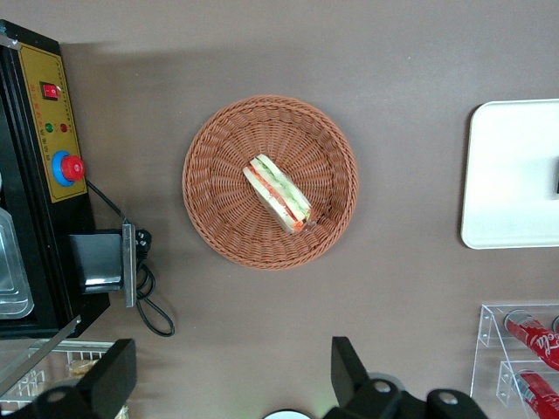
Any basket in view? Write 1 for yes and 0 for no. 1
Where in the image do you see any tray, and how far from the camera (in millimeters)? (x=511, y=175), 603 mm
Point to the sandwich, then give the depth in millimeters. (x=277, y=194), 527 mm
